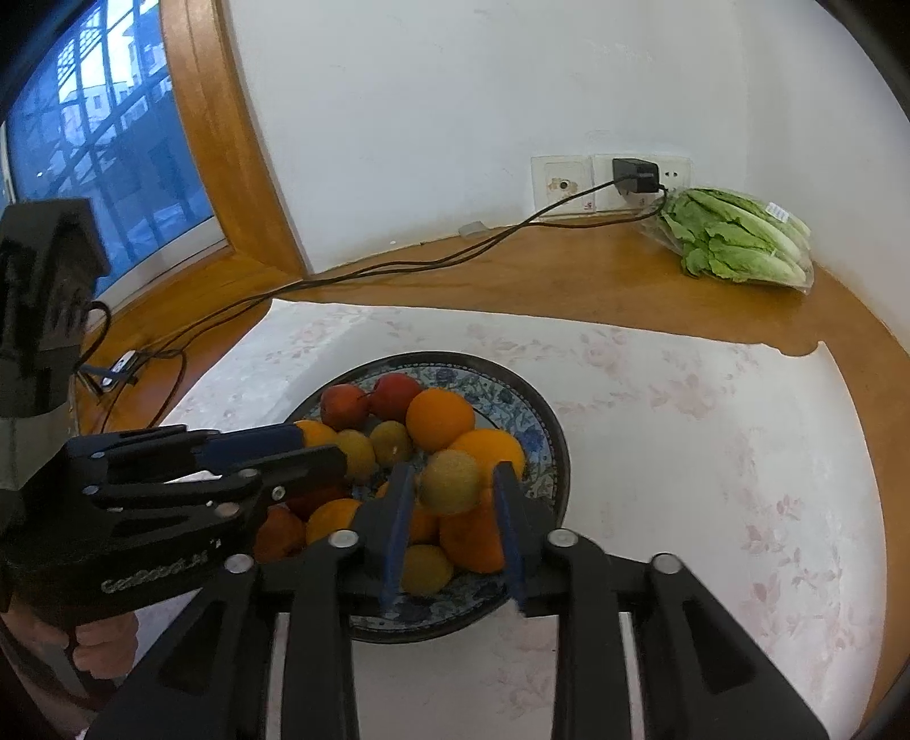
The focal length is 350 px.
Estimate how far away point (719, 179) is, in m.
0.386
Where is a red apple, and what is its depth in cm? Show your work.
Pixel: (393, 394)
Edges: (380, 418), (406, 374)
Size in pixels = √((406 − 380)² + (418 − 374)²) = 51 px
Actual size ≈ 2.9 cm
Distance = focal length × actual size ÷ size in pixels = 350 × 2.9 ÷ 51 = 19.9 cm
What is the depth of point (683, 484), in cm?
14.9
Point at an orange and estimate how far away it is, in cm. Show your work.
Pixel: (441, 414)
Edges: (410, 435), (463, 398)
Size in pixels = √((463 − 410)² + (435 − 398)²) = 65 px
Actual size ≈ 3.3 cm
Distance = focal length × actual size ÷ size in pixels = 350 × 3.3 ÷ 65 = 17.8 cm
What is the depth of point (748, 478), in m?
0.136
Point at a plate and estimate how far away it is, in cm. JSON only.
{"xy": [504, 399], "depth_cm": 20.2}
